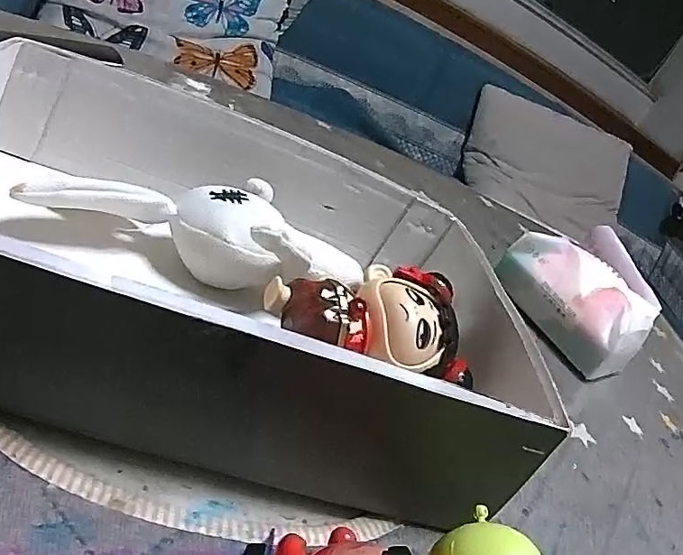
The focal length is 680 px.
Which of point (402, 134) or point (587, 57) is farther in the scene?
point (587, 57)

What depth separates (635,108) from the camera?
2.900 meters

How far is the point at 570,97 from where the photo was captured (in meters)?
2.519

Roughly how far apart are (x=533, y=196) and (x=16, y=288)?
201.3 cm

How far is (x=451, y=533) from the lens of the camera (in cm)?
22.5

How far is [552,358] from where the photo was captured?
49.0 cm

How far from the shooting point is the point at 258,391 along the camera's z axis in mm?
215

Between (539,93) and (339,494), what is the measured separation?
87.24 inches

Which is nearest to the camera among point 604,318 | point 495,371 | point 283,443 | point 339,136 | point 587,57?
point 283,443

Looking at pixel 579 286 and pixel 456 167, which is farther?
pixel 456 167

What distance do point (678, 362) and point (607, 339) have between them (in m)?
0.277

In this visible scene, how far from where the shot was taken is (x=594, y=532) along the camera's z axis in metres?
0.334

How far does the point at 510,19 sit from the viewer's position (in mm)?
2574

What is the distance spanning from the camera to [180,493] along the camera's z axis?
8.93 inches

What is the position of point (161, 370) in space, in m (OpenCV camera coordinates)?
(-0.057, 0.028, 0.205)

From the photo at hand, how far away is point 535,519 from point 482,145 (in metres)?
1.869

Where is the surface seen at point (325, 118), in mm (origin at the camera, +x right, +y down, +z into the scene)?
(-44, -452, 1865)

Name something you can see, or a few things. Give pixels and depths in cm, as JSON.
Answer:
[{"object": "open box", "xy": [179, 379], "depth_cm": 20.9}, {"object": "doll", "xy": [387, 316], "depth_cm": 30.2}, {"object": "white plush rabbit", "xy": [225, 226], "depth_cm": 30.8}, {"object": "tissue pack", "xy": [581, 302], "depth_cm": 48.9}]
